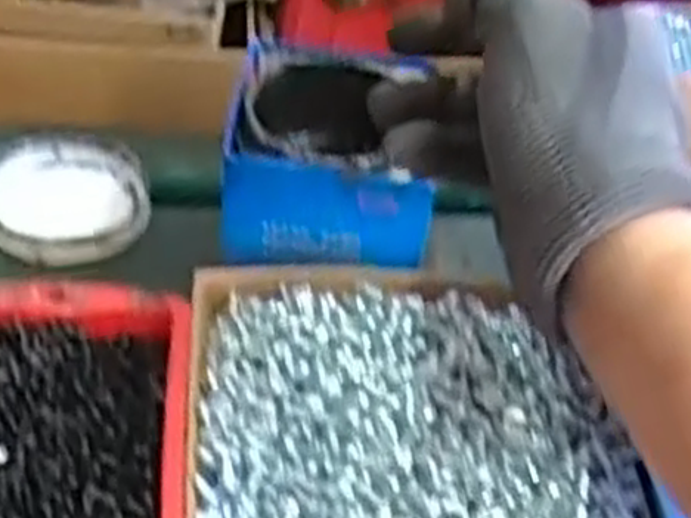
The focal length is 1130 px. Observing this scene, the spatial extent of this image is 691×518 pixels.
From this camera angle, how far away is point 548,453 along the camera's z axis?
44.2cm

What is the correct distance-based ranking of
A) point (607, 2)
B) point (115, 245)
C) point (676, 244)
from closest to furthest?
point (676, 244)
point (607, 2)
point (115, 245)

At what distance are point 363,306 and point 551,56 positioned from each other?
210mm

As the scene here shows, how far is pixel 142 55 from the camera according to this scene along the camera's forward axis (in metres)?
0.621

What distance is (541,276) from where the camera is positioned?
29.6 cm

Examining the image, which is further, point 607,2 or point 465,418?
point 465,418

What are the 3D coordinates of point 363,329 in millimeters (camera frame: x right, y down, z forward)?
(8, 30, 478)

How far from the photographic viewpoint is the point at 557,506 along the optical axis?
0.418 metres

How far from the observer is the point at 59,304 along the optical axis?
1.515ft

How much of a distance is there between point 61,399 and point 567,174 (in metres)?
0.238

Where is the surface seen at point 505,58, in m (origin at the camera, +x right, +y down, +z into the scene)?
(0.043, -0.053, 0.305)

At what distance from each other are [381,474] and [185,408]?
79 millimetres

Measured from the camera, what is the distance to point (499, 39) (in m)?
0.308

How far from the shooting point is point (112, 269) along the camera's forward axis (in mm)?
602

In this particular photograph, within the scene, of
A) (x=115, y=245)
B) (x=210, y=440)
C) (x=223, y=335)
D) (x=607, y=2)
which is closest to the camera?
(x=607, y=2)

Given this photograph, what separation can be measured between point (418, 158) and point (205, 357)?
15.2 cm

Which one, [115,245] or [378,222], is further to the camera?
[115,245]

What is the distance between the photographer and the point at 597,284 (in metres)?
0.288

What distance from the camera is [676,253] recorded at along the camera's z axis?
0.899ft

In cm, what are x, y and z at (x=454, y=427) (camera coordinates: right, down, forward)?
(4.3, 6.7, 45.4)

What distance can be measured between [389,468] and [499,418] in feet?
0.178

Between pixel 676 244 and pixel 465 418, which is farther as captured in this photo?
pixel 465 418

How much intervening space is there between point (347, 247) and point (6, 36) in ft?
0.819
